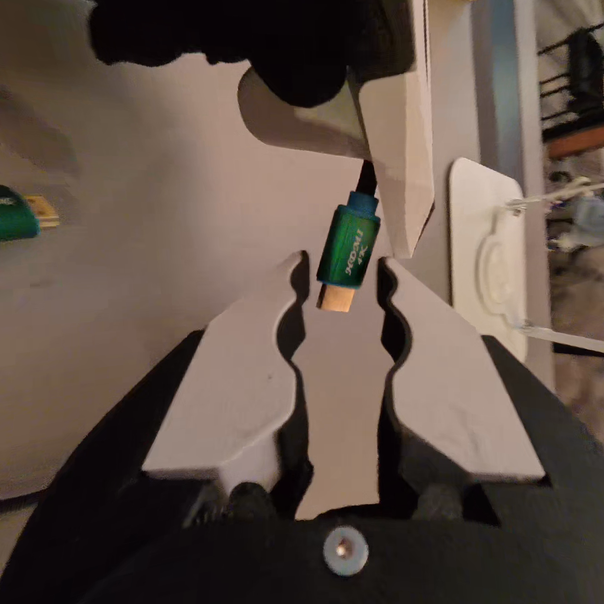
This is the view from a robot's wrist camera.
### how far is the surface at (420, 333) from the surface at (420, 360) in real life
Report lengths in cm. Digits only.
1.0

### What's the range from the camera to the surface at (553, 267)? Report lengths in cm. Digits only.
231.8

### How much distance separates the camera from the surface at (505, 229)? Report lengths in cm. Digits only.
39.2

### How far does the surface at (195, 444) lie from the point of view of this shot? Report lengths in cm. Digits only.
7.0

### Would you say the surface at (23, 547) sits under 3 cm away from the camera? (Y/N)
N

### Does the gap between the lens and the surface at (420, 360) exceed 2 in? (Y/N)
Y

